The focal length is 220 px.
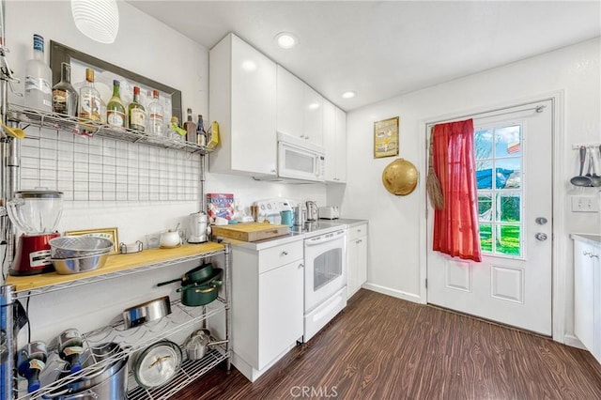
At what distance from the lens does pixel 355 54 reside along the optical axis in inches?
73.0

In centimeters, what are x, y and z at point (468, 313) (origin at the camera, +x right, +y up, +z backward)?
(168, -113, -217)

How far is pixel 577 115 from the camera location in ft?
5.63

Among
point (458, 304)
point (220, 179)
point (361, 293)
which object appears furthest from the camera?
point (361, 293)

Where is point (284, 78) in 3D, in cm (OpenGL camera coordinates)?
(-15, 114, -202)

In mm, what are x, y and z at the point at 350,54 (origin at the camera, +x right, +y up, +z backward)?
(431, 1245, -1854)

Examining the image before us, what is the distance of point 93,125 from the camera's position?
3.60 feet

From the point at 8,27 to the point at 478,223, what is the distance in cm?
349

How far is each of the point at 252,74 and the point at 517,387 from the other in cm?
281

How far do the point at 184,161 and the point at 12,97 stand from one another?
0.81m

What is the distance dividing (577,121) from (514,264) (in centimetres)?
126

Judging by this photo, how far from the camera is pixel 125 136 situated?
1.30 metres

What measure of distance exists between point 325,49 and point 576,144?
2.14 metres

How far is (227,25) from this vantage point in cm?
155

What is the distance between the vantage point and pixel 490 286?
2064 mm

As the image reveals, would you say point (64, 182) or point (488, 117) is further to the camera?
point (488, 117)

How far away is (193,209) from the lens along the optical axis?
1.70m

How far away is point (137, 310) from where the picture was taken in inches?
50.1

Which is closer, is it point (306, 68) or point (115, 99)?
point (115, 99)

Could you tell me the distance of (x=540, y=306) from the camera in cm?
185

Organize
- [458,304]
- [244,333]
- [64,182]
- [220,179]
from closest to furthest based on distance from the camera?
[64,182] → [244,333] → [220,179] → [458,304]

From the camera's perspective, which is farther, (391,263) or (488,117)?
(391,263)

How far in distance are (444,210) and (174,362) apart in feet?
8.59
